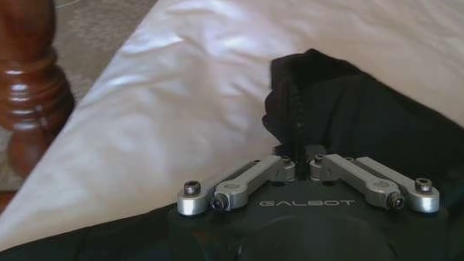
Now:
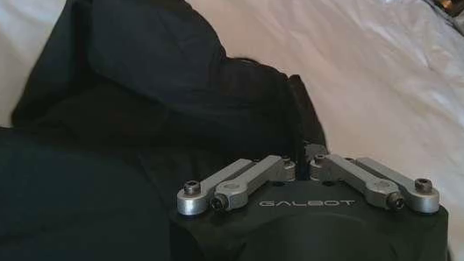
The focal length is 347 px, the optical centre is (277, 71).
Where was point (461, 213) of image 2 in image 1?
out of view
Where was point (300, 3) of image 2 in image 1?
[433, 6]
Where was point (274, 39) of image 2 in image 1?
[435, 51]
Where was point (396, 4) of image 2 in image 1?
out of view
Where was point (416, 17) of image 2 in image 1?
out of view
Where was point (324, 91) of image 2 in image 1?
out of view
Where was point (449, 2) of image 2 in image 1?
out of view
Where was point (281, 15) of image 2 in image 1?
[426, 24]
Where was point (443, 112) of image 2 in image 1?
out of view
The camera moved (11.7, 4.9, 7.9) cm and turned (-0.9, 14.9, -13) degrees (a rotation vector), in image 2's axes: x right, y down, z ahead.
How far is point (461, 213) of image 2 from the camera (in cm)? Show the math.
Match in image 1: out of view, so can't triangulate
Estimated depth ≈ 52.9 cm
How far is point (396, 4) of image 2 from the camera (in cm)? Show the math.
Match in image 1: out of view, so can't triangulate
Estimated depth ≈ 150.7 cm
